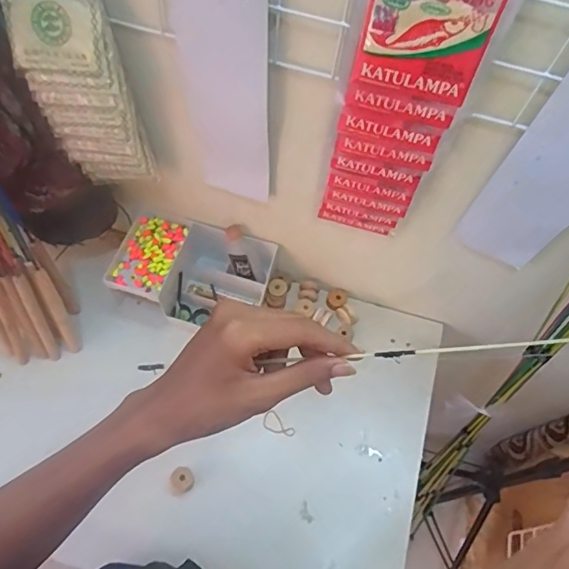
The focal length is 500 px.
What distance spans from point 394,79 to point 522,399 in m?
0.82

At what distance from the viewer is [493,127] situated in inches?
19.03

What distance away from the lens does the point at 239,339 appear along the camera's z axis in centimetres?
30.4

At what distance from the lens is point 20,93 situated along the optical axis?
0.53 m

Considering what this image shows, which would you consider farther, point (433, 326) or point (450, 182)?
point (433, 326)

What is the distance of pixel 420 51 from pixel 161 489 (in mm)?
637

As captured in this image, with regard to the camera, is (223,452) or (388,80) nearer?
(388,80)

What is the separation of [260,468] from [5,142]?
536mm

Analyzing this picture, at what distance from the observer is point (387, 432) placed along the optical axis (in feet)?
2.49

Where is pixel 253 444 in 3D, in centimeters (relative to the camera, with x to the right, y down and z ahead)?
(-4.6, 23.7, 74.7)

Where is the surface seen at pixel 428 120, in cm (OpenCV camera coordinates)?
(13.4, -15.3, 47.2)

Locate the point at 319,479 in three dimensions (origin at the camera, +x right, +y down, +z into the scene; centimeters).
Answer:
(5.0, 28.2, 72.9)

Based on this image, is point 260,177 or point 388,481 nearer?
point 260,177

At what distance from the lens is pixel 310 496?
2.351 ft

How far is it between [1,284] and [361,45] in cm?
52.6

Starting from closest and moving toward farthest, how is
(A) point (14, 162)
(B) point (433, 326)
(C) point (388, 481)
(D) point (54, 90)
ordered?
(D) point (54, 90) < (A) point (14, 162) < (C) point (388, 481) < (B) point (433, 326)

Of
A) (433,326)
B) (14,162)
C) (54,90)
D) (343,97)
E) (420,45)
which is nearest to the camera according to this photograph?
(420,45)

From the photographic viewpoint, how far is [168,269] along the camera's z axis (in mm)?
768

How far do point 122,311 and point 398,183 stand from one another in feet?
1.71

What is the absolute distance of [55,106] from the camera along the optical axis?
55.1 cm

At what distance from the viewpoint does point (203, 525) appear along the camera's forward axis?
0.70 metres

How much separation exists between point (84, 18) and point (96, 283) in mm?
462

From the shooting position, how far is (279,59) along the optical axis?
1.621ft
